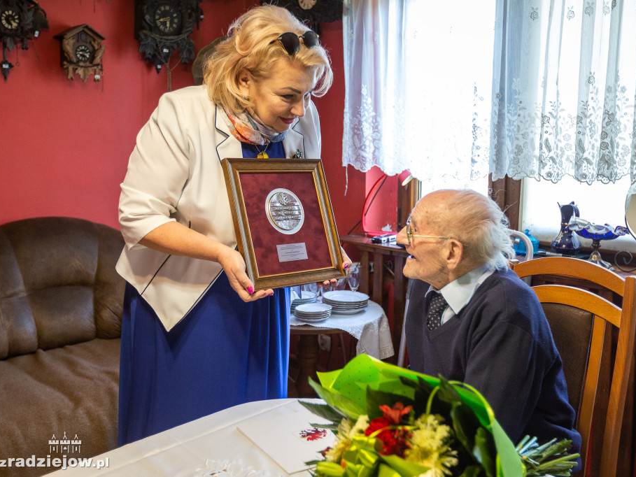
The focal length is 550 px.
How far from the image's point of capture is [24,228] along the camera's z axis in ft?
9.37

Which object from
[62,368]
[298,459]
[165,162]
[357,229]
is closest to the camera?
[298,459]

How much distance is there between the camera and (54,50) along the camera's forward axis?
304cm

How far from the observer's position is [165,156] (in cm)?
135

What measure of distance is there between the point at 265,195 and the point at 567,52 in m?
1.58

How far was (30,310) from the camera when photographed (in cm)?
273

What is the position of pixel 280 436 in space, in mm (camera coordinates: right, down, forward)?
(-74, 396, 1091)

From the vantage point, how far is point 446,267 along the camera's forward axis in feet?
4.46

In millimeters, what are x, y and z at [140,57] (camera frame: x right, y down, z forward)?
(-1089, -1109, 3368)

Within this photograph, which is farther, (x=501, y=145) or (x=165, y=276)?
(x=501, y=145)

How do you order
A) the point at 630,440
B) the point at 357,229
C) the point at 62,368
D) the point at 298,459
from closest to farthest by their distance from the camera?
the point at 298,459 → the point at 630,440 → the point at 62,368 → the point at 357,229

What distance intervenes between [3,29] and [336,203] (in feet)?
6.71

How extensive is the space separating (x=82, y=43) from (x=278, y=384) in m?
2.41

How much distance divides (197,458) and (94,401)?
1.53 metres

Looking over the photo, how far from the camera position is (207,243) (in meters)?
1.29

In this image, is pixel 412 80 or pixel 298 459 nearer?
pixel 298 459

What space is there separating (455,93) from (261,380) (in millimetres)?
1752

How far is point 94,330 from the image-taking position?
293cm

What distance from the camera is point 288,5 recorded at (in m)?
3.23

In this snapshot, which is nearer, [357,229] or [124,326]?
[124,326]

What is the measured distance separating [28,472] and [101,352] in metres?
0.78

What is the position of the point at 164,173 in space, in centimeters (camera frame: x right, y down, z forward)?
(-38, -16, 135)

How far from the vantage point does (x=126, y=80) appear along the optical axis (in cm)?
333
